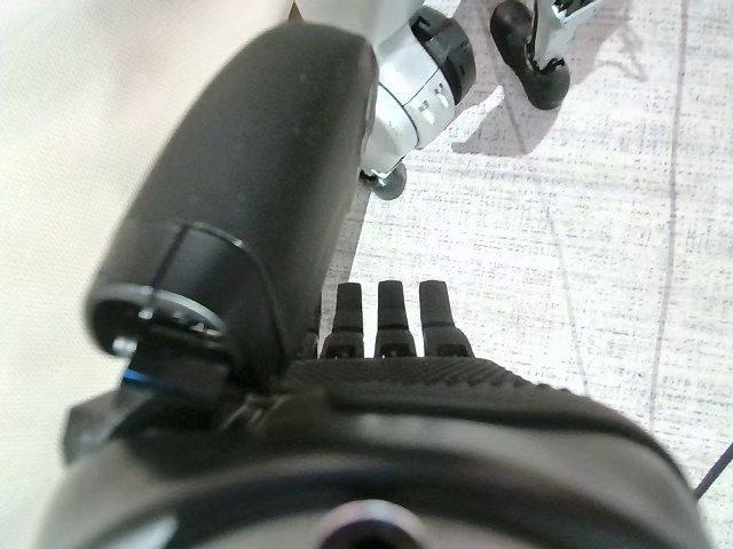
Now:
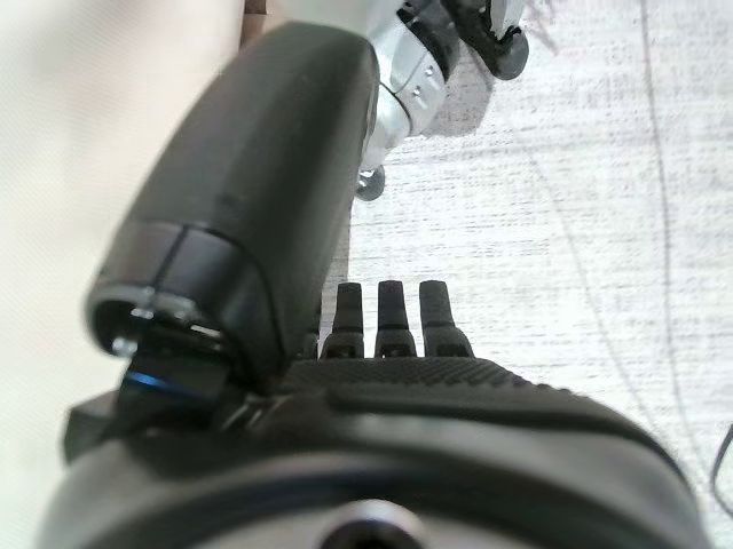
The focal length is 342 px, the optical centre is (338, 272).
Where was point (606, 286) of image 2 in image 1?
[602, 329]
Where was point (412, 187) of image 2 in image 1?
[430, 195]
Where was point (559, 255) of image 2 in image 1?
[560, 289]
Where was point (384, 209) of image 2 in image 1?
[398, 212]
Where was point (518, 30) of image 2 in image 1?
[561, 62]
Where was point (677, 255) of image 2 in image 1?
[680, 313]
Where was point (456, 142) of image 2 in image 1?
[481, 160]
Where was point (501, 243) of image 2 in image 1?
[505, 266]
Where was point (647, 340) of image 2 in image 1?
[633, 391]
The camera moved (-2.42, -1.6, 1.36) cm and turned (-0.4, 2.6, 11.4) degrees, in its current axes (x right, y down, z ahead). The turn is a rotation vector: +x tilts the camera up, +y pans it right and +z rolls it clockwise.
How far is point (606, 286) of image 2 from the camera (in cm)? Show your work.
Same point in image 1: (602, 329)
Lens distortion: small
Corrected for the turn = (602, 329) rotated by (0.4, -2.6, -11.4) degrees = (584, 275)
Disparity in x = 584 - 606 = -22 px
Pixels from centre = 584 - 338 = 246 px
Depth = (focal length * move right - pixels from centre * move ahead) / disparity = (342 * (-2.42) - 246 * 1.36) / (-22) = (-827.64 - 334.56) / (-22) = -1162.2 / (-22) = 52.8 cm
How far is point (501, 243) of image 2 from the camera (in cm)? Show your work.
Same point in image 1: (505, 266)
Lens distortion: small
Corrected for the turn = (505, 266) rotated by (0.4, -2.6, -11.4) degrees = (482, 233)
Disparity in x = 482 - 501 = -19 px
Pixels from centre = 482 - 338 = 144 px
Depth = (focal length * move right - pixels from centre * move ahead) / disparity = (342 * (-2.42) - 144 * 1.36) / (-19) = (-827.64 - 195.84) / (-19) = -1023.48 / (-19) = 53.9 cm
